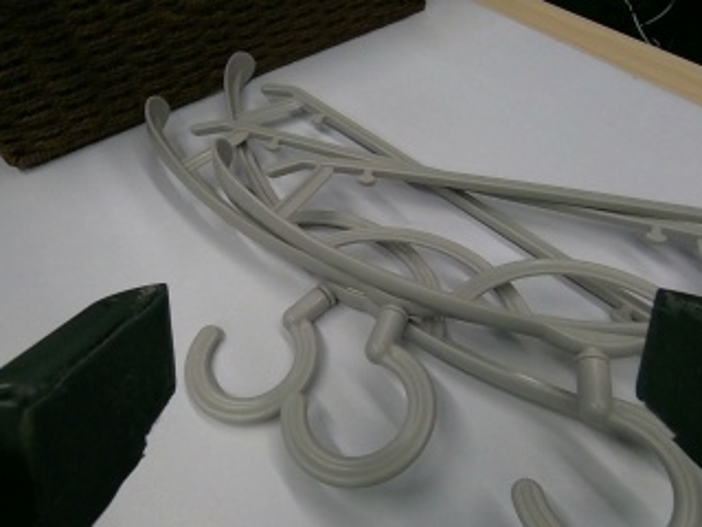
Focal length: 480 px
Query: How far is the point at (488, 192) from where the picture was taken? Report lengths in centimeters. Roughly is fine. Digits only.
Result: 30
Query: What's the distance from my viewpoint to the point at (490, 176)? Report lengths in centimeters. Roughly is fine. Digits only.
Result: 31
Query: Can you tell me whether the point at (251, 369) or the point at (358, 501) is closer to the camera?
Result: point at (358, 501)
Query: What's the distance to the point at (117, 451) from the camera position? Report lengths in centimeters. Roughly is fine. Digits only.
Result: 6
Query: Camera-to-point at (262, 102) range? Report lengths in centimeters. Roughly is fine. Digits only.
Result: 38
Query: Checking: how far is the point at (488, 192) from the point at (558, 449)? Report lengths in centimeters. Roughly is fine. Digits only.
Result: 15
